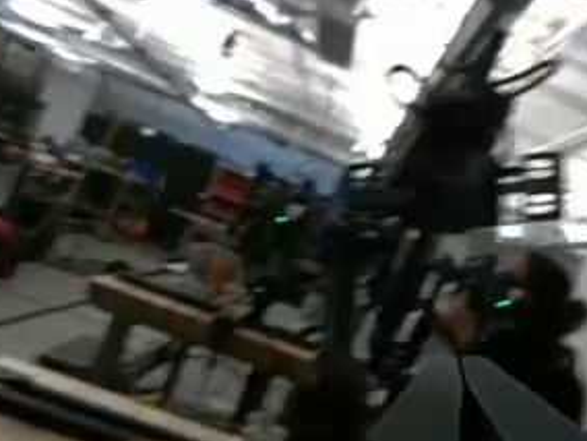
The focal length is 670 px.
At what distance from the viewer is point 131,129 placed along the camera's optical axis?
5.949m

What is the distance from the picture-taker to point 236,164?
5860 mm

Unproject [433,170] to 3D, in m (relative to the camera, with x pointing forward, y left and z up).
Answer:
(0.532, -0.113, 0.040)

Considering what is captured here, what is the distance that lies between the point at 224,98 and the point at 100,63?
3.456 ft

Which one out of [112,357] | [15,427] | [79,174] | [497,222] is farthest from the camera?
[79,174]

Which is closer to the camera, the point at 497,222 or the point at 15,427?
the point at 497,222

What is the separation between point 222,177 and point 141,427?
201.70 inches

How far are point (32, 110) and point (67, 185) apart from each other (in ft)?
2.167

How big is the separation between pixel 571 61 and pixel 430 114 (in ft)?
13.723

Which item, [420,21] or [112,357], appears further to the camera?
[420,21]

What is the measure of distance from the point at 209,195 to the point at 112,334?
13.030 ft

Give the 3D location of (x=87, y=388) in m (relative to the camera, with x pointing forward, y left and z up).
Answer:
(0.892, 0.259, -0.216)

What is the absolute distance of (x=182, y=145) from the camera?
19.374ft

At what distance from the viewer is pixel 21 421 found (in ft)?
2.447

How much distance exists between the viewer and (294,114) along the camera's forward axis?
5.798 metres

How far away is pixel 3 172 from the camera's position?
19.642 feet

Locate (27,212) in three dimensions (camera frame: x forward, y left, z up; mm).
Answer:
(5916, 2139, 49)

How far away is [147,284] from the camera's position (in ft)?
6.383

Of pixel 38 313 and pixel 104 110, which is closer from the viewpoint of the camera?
pixel 38 313

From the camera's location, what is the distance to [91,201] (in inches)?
234.22

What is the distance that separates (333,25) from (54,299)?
2.994m

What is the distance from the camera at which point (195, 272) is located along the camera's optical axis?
88.37 inches

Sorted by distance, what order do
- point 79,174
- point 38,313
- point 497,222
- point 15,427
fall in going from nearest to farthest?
point 497,222
point 15,427
point 38,313
point 79,174
